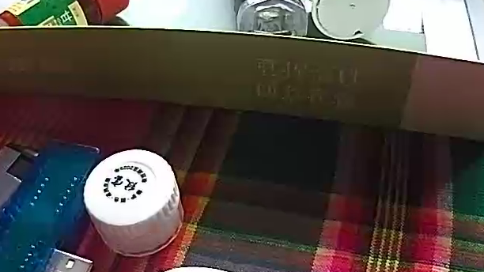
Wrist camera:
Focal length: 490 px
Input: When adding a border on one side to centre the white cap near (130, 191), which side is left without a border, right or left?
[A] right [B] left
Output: [A]
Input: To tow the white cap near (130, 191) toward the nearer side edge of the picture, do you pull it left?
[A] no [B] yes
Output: [B]
